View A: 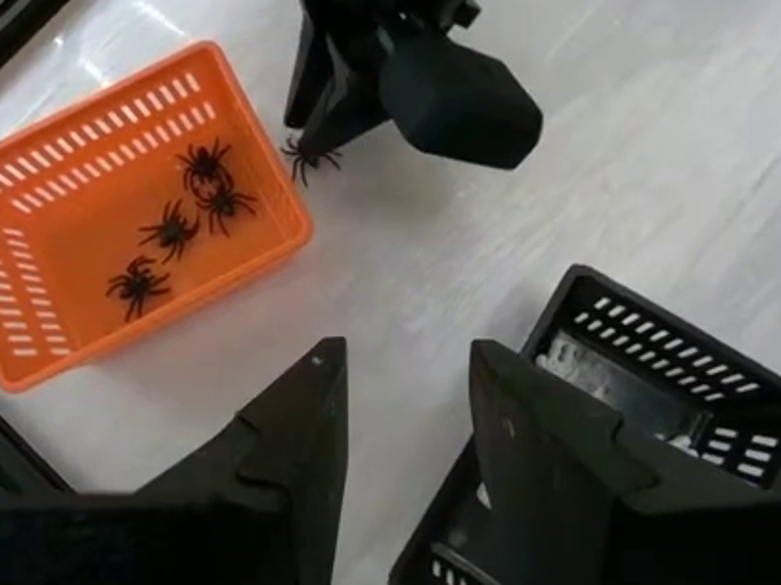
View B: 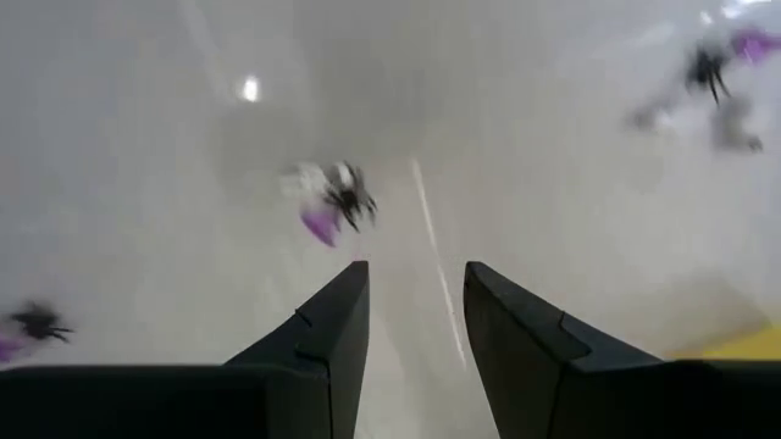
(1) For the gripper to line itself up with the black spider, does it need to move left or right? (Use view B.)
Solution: left
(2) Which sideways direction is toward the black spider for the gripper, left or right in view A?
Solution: left
